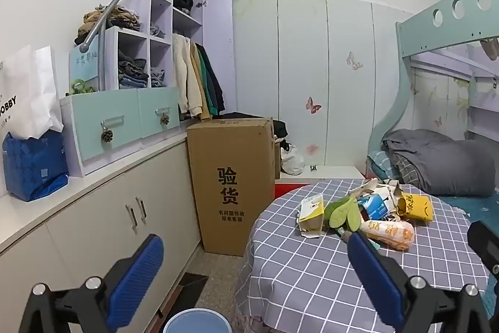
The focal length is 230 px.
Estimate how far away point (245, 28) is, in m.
1.57
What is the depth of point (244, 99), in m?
1.78
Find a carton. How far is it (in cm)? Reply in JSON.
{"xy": [231, 154], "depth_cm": 118.0}
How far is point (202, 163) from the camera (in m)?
1.23
